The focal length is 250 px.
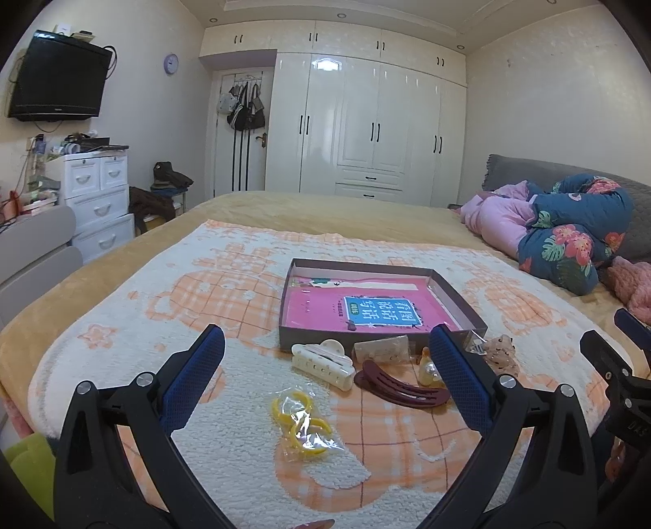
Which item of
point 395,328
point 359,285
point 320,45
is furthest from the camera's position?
point 320,45

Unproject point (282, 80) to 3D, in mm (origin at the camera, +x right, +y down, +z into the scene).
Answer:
(-479, -2016, 2276)

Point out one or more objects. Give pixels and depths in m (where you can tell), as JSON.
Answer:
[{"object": "maroon hair clip", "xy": [401, 387], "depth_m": 0.244}, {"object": "small clear packet", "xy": [381, 349]}, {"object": "shallow grey box", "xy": [368, 269], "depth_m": 0.510}]

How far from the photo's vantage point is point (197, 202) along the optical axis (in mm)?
3033

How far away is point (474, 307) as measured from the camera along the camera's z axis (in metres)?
0.427

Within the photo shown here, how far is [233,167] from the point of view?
311.0cm

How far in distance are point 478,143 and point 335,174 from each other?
1772 millimetres

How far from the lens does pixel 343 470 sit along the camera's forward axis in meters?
0.154

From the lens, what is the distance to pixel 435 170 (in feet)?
8.920

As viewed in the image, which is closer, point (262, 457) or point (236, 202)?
point (262, 457)

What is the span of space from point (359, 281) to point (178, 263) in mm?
391

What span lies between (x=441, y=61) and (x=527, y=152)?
1.705 m

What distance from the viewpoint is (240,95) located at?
2.699m

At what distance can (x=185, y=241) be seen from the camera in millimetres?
603

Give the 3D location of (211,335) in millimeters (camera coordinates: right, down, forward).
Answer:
(-47, 31, 93)

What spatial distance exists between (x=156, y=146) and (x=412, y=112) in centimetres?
280.1

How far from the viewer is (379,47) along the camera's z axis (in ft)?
6.991

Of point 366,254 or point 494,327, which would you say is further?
point 366,254
